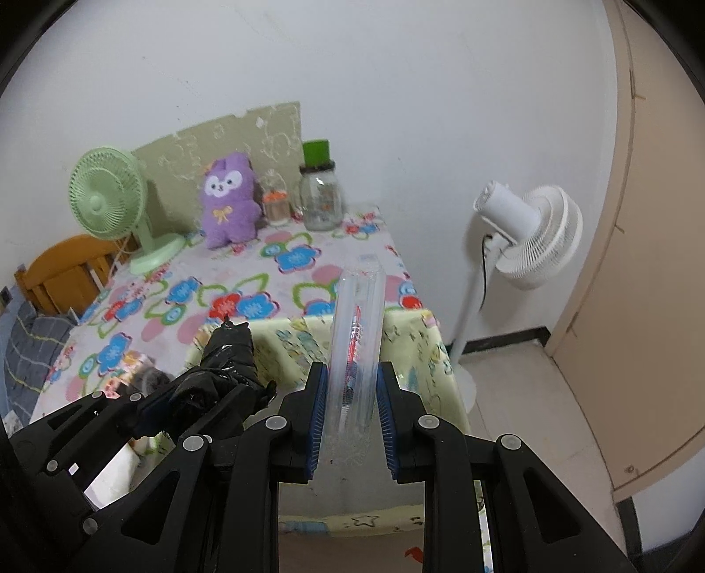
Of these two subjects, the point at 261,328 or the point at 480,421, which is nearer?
the point at 261,328

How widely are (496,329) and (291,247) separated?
97.7 cm

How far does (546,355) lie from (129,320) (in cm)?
160.3

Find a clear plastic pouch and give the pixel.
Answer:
(357, 326)

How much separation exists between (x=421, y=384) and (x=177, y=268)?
0.543 metres

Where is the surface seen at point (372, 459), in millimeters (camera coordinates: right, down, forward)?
(18, 129, 196)

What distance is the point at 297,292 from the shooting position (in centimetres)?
40.4

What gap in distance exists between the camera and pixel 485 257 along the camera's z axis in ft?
2.050

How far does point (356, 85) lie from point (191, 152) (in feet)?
1.421

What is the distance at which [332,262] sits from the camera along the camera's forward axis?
1.522 feet

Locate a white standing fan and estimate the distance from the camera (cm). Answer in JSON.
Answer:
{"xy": [525, 234], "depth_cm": 53.8}

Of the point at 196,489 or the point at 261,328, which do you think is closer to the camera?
the point at 196,489

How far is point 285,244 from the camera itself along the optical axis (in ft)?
1.729

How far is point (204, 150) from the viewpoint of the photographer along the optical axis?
1.727 ft

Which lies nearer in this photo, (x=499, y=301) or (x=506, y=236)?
(x=506, y=236)

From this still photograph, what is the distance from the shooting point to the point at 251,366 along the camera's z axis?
0.161 meters

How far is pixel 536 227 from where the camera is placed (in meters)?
0.513

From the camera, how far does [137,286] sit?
466mm

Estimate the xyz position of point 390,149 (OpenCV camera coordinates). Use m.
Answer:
(0.097, -0.373, 0.585)
